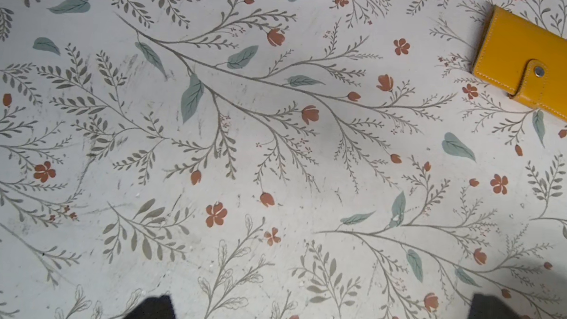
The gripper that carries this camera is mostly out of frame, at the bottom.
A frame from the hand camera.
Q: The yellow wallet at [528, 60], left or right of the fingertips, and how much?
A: Right: 19.3 centimeters
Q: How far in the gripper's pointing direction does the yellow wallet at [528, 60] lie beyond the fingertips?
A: 22.2 centimeters
